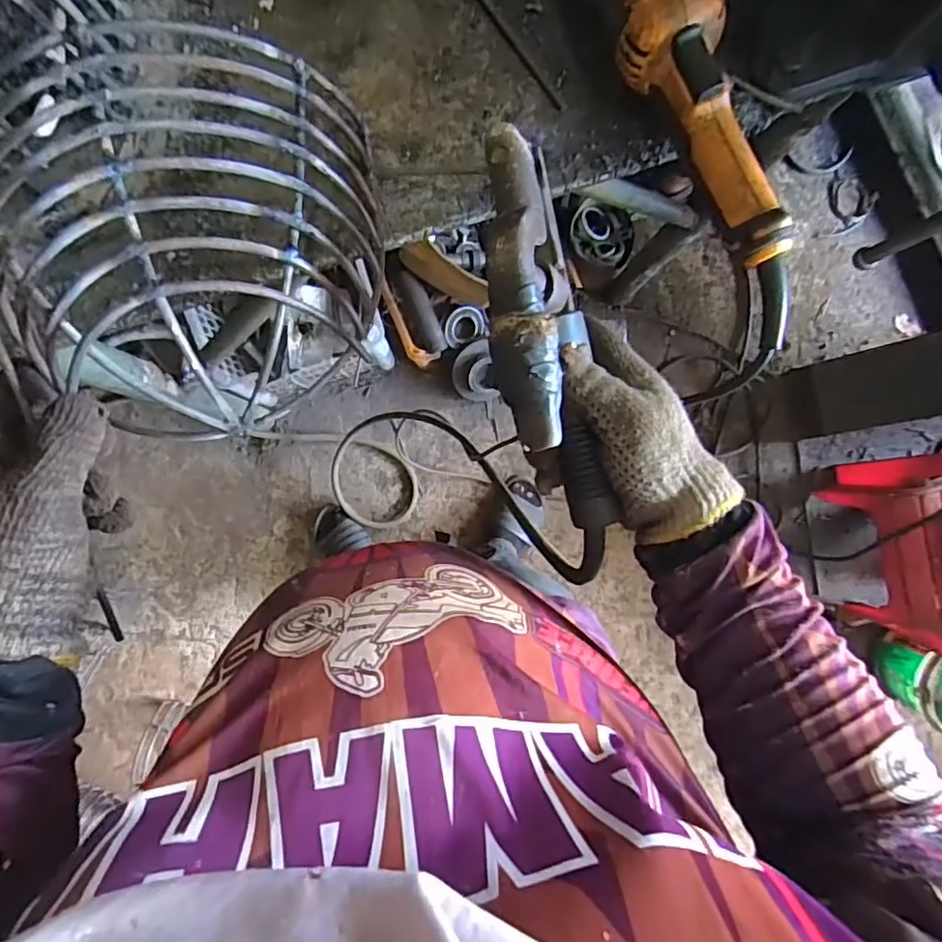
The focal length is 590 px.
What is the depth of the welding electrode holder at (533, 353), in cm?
33.5
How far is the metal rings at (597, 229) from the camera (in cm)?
119.3
